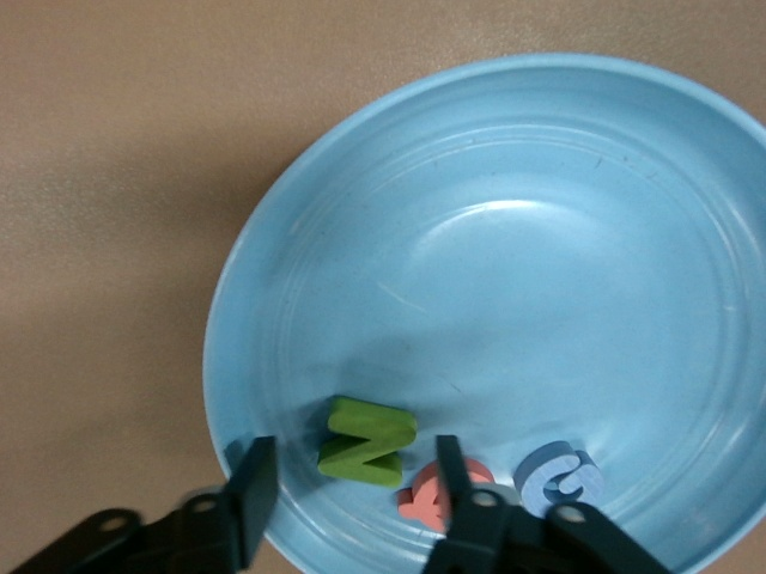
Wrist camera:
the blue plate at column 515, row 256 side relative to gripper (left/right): right
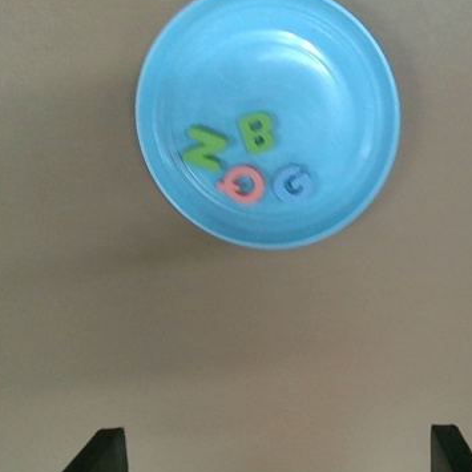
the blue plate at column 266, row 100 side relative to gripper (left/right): left
